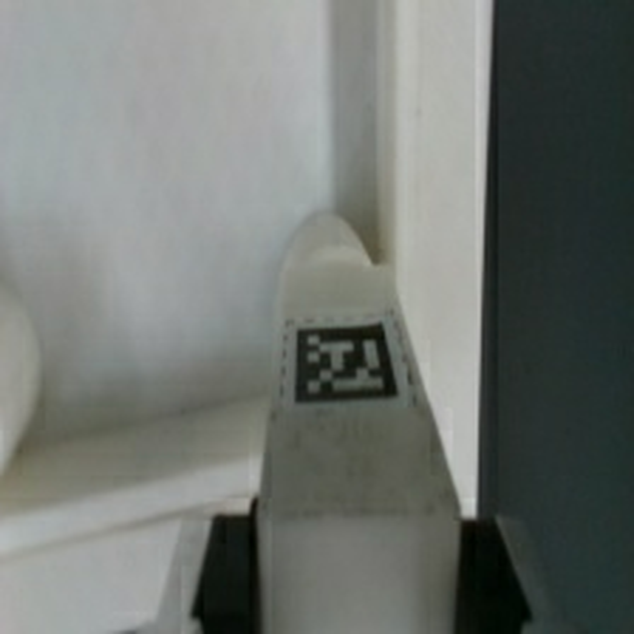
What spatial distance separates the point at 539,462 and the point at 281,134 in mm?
129

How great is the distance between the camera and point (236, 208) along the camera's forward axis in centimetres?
15.2

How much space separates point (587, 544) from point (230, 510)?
0.156 meters

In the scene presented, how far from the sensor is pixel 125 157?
0.146m

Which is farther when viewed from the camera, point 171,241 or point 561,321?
point 561,321

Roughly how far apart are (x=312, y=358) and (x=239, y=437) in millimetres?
68

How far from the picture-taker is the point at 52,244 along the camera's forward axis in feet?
0.485

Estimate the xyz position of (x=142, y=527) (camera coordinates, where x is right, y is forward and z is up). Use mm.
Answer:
(-56, 142, -38)

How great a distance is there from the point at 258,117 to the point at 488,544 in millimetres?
104

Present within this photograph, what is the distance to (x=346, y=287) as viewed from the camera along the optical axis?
107 mm

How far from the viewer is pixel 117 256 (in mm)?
151

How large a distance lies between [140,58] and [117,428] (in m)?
0.073

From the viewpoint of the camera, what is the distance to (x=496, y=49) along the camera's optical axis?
0.154 meters

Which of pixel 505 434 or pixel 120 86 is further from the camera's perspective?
pixel 505 434

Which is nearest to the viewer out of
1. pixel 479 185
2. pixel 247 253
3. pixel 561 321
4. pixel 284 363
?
pixel 284 363

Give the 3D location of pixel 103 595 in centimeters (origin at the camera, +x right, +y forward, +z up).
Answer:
(-7.0, 14.4, -5.1)

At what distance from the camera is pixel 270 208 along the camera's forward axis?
0.154 meters

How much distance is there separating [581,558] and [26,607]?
216 mm

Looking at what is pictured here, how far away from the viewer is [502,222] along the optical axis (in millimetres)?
165

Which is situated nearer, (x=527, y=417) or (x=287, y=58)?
(x=287, y=58)

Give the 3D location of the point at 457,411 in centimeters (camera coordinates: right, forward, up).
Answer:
(4.4, 14.5, -1.8)

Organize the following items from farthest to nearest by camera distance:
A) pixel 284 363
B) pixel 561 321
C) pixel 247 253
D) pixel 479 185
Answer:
1. pixel 561 321
2. pixel 247 253
3. pixel 479 185
4. pixel 284 363

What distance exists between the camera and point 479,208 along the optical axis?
0.134 metres
